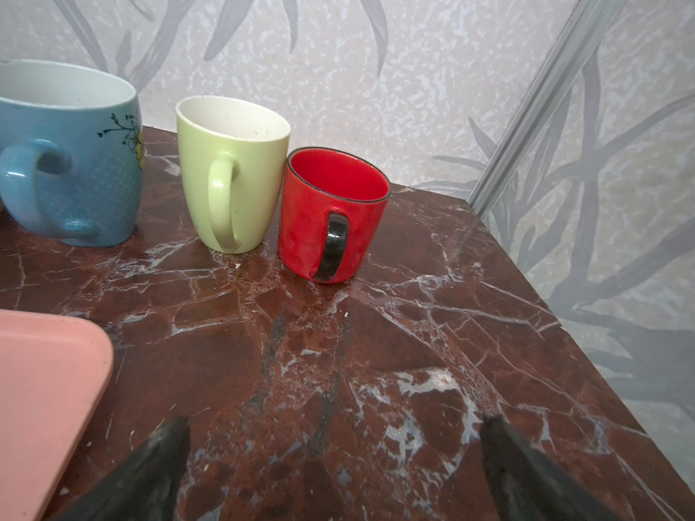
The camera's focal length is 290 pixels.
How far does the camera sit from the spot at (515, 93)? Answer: 46.5 centimeters.
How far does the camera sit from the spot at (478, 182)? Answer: 53.7 centimeters.
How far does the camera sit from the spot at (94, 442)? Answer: 13.6 centimeters.
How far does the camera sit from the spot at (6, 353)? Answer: 14.8 centimeters.
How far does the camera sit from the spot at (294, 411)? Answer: 17.7 centimeters.
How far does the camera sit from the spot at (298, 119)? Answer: 44.8 centimeters.
